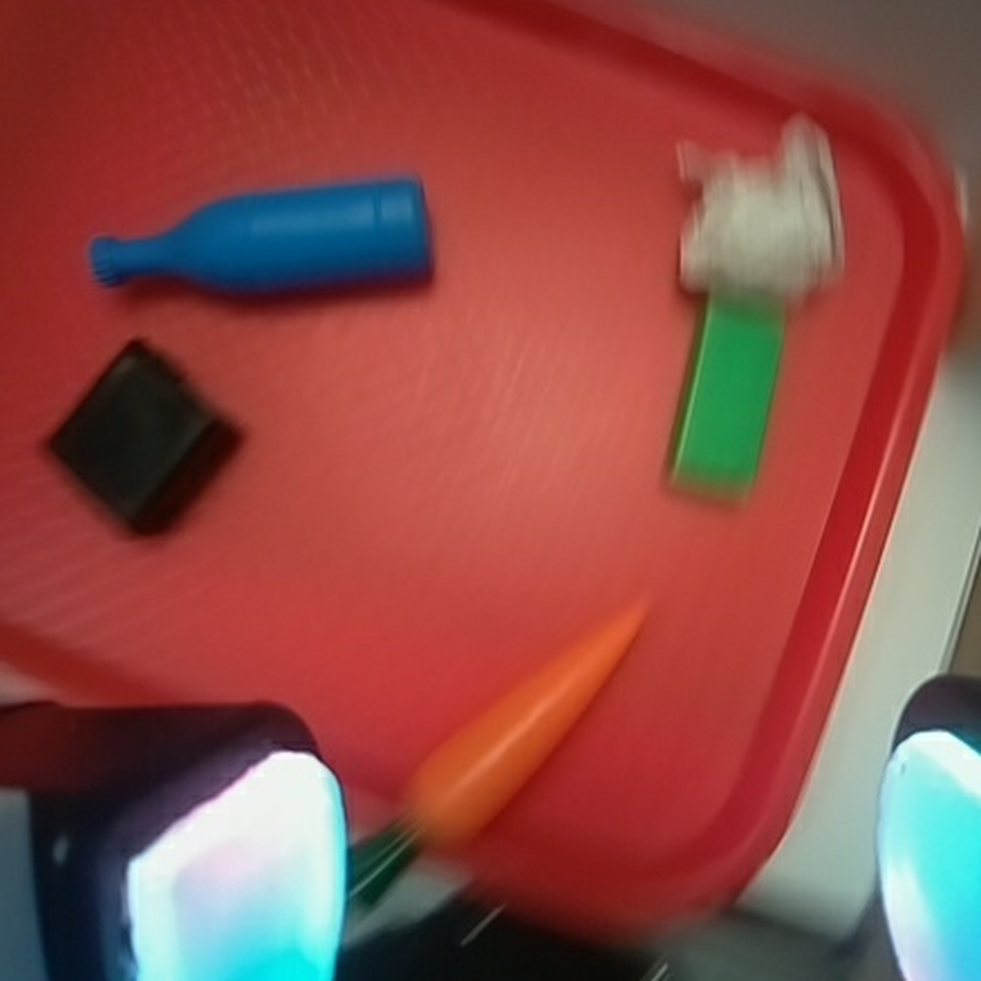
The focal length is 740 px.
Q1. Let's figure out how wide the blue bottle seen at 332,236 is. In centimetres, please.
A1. Around 3.4 cm.

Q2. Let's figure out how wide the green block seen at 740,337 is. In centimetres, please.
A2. Around 3.1 cm.

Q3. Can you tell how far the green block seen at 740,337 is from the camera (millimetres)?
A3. Around 266 mm.

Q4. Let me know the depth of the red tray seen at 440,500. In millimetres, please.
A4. Around 265 mm.

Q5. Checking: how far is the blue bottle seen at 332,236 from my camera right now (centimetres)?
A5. Around 24.5 cm.

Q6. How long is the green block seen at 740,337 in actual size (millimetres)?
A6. Around 69 mm.

